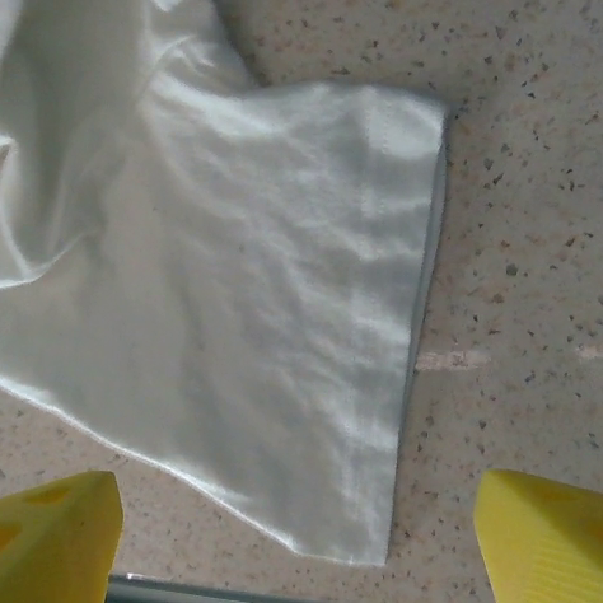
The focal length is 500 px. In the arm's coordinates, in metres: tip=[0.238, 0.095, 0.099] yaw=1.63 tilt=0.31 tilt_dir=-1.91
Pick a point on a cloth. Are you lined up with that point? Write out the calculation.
Cloth: pixel (176, 251)
Spot straight below the gripper: (368, 325)
Gap right in the picture: about -0.073 m
Gap up in the picture: about 0.022 m
Picture right, in the arm's axes = (cos(yaw), sin(yaw)) = (cos(1.63), sin(1.63)) = (-0.059, 0.998)
Picture up, in the arm's axes = (-sin(yaw), cos(yaw)) = (-0.998, -0.059)
Move = gap right * picture right + gap up * picture up = -0.073 * (-0.059, 0.998) + 0.022 * (-0.998, -0.059) = (-0.018, -0.074) m
Target = tip + move = (0.238, 0.095) + (-0.018, -0.074) = (0.220, 0.021) m
Distance to move = sqrt((-0.018)^2 + (-0.074)^2) = 0.076 m
Lined up (within 0.02 m)? 0.076 >= 0.02, so no
